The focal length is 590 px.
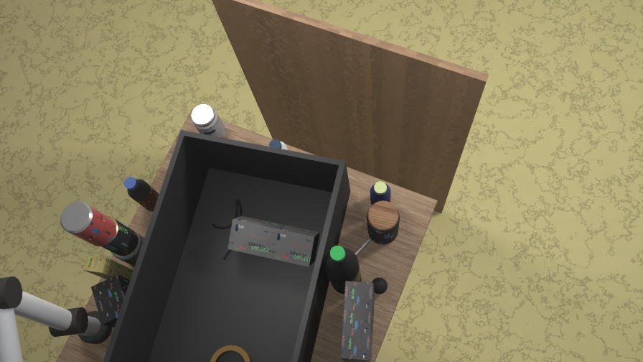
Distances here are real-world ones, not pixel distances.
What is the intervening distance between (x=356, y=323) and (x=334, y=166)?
354 millimetres

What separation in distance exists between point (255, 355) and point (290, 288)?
180 mm

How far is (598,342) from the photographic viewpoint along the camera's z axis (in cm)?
221.8

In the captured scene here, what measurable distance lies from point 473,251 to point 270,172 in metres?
1.176

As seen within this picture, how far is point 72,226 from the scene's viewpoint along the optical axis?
3.835ft

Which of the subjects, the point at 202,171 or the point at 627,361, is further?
the point at 627,361

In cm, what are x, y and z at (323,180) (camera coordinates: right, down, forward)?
(0.4, -0.1, 147.3)

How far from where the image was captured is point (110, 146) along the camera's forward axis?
2684 mm

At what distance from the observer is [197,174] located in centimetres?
153.1

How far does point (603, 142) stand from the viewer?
2470 mm

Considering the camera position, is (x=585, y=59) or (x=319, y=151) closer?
(x=319, y=151)

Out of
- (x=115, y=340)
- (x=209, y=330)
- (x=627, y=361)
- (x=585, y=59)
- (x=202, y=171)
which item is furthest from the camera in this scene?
(x=585, y=59)

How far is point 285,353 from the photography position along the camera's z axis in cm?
142.6

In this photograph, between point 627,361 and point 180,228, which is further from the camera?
point 627,361

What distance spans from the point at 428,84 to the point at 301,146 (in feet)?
3.115

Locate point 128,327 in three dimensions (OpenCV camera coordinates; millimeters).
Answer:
(-424, 322, 1303)

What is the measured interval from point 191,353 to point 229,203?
1.263ft

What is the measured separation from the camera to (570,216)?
7.815 feet

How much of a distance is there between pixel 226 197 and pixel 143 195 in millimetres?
214

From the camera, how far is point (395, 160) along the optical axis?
6.904ft

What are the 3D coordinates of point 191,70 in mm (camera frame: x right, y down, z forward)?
(-604, -517, 2775)

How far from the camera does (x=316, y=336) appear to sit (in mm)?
1435

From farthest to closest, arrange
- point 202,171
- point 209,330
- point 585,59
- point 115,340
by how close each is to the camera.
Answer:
point 585,59, point 202,171, point 209,330, point 115,340
